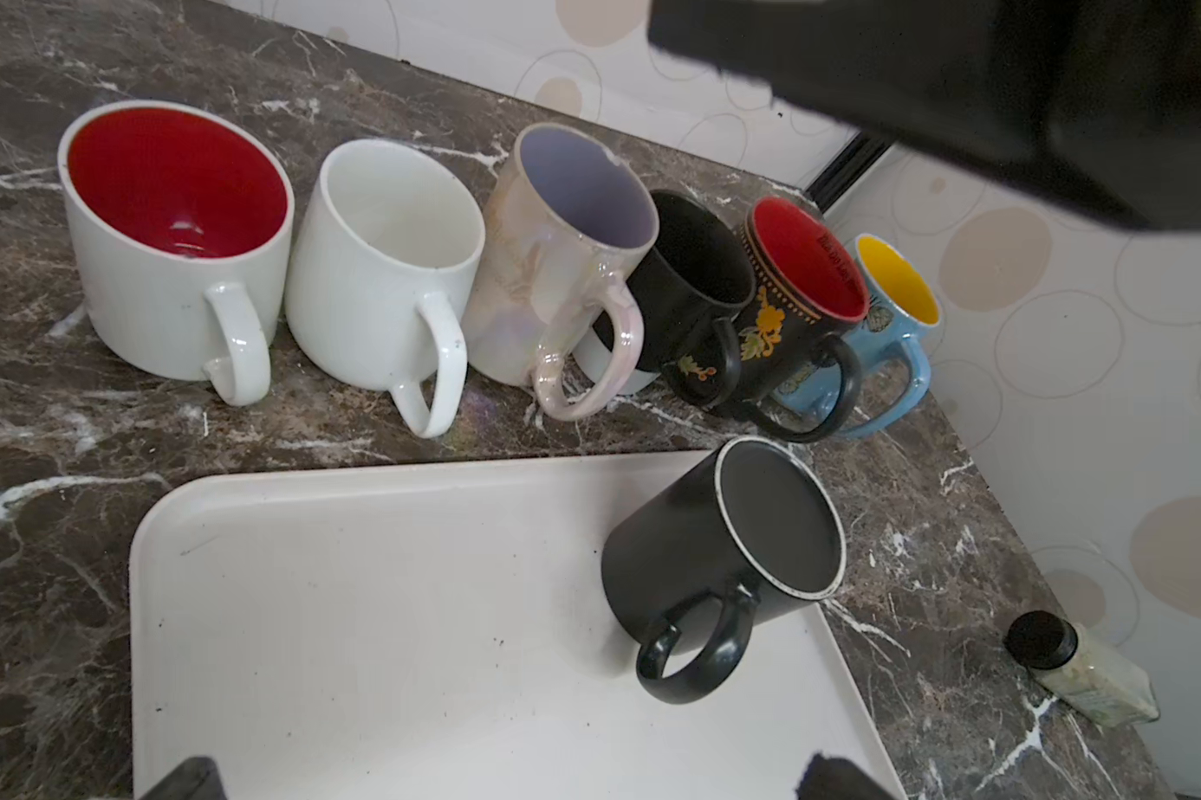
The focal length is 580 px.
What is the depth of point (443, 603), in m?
0.285
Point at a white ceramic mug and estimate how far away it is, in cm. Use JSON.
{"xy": [532, 332], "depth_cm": 32.9}
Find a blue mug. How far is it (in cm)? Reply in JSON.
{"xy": [884, 339], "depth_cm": 42.5}
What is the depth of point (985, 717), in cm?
42.8
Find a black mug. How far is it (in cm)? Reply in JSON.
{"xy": [740, 538], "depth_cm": 25.4}
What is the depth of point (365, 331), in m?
0.284
